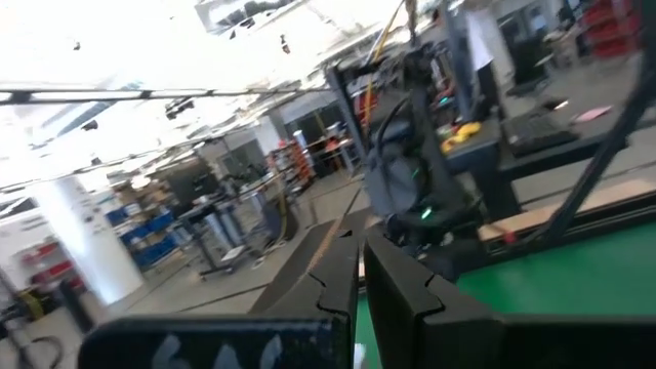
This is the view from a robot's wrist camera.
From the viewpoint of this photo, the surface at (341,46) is 4.84 m away.
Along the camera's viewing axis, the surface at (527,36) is 4.21 m out.
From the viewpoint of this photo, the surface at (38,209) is 4.61 m away.
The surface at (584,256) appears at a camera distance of 0.53 m.
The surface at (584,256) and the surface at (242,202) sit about 4.41 m from each other.
